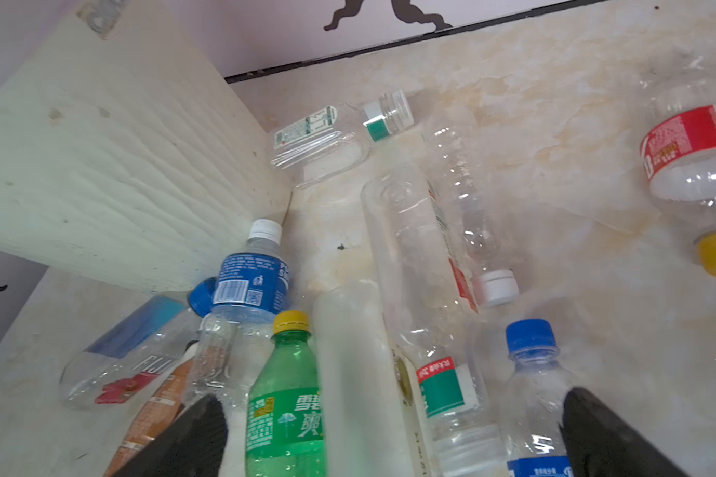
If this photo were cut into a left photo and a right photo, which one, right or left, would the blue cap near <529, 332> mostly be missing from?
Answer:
left
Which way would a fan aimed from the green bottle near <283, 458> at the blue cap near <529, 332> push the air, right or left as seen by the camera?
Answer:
right
